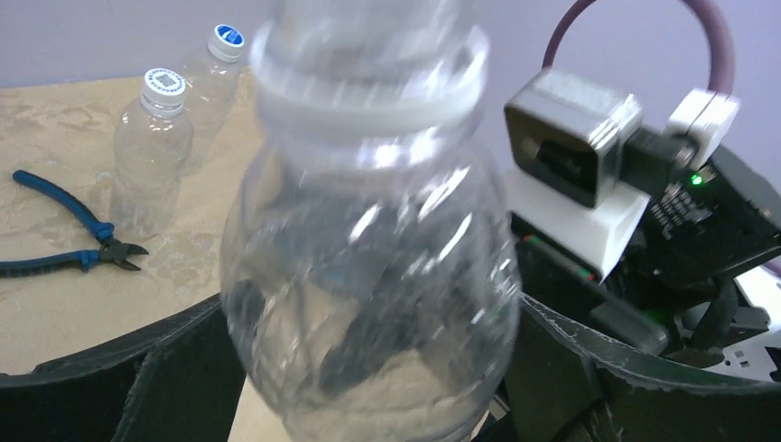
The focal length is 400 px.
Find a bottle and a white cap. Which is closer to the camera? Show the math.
Bottle: pixel (153, 135), depth: about 33.5 cm
White cap: pixel (226, 40), depth: about 39.1 cm
Compare the depths: 33.5 < 39.1
Closer to the camera: bottle
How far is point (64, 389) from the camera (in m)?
0.060
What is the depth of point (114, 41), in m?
0.504
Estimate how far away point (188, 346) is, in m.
0.096
